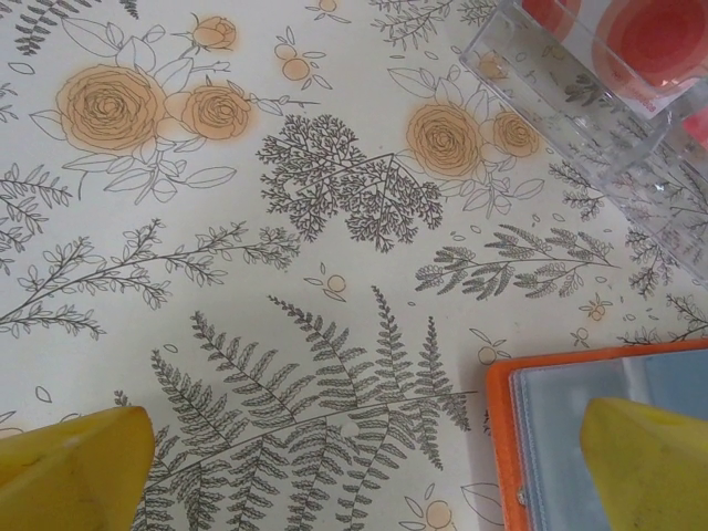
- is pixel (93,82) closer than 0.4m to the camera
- Yep
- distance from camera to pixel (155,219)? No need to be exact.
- Approx. 0.17m
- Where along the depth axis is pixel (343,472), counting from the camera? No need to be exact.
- Approx. 0.16m
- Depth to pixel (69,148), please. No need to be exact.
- Approx. 0.17m
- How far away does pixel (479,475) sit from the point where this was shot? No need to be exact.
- Approx. 0.18m
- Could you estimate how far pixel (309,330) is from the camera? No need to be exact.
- Approx. 0.17m
